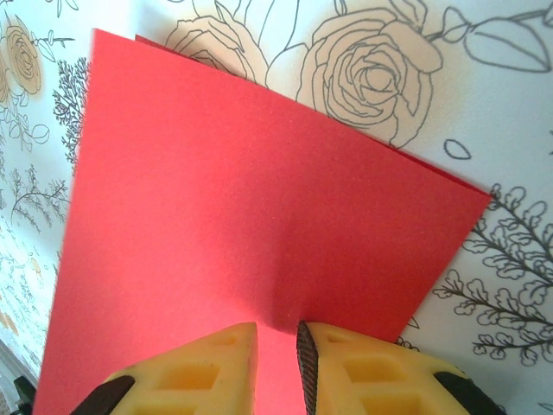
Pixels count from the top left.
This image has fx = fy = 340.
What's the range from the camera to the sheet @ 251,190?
3.3 in.

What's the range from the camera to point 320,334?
3.1 in.

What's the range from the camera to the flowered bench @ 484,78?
2.0 in.

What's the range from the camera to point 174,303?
4.5 in.

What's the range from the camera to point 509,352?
2.4 in.

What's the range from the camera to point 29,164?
6.8 in.

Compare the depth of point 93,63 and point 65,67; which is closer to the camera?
Point 93,63.

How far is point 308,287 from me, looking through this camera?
3.3 in.

